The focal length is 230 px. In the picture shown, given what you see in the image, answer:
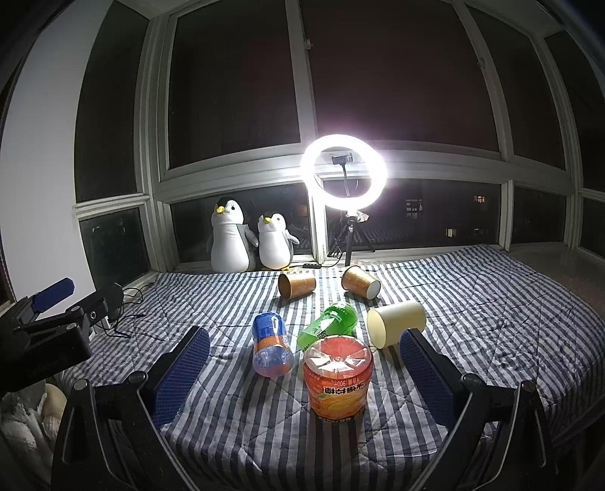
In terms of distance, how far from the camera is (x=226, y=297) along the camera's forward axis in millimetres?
671

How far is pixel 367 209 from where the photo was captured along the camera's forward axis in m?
0.890

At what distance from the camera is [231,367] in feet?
1.233

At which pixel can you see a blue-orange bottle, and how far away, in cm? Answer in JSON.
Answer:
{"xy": [271, 346], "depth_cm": 33.7}

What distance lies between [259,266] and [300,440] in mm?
717

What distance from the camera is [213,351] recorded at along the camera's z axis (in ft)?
1.387

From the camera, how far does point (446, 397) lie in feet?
0.203

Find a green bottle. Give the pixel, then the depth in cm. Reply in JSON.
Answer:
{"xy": [329, 325], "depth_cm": 39.4}

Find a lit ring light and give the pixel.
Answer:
(344,172)

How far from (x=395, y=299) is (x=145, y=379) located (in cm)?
57.5

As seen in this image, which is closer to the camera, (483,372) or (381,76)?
(483,372)

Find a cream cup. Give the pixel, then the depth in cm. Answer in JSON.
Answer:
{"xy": [397, 325], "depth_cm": 37.1}

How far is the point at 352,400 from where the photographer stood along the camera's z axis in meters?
0.241

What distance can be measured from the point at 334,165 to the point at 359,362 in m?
0.688

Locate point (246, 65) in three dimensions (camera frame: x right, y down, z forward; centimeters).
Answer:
(-24.0, -82.8, 70.0)

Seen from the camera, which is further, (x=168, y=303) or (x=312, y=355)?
(x=168, y=303)

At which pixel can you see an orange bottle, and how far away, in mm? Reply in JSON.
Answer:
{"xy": [337, 378], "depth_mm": 228}

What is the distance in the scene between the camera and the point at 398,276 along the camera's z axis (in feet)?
2.235

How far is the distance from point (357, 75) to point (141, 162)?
3.268ft

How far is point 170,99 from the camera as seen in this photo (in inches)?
29.93

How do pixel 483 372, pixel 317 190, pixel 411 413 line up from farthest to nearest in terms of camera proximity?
pixel 317 190, pixel 483 372, pixel 411 413

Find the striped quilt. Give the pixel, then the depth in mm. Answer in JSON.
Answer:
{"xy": [492, 325], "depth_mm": 371}

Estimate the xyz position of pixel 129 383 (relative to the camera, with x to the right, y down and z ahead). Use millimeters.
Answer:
(-66, 46, 61)
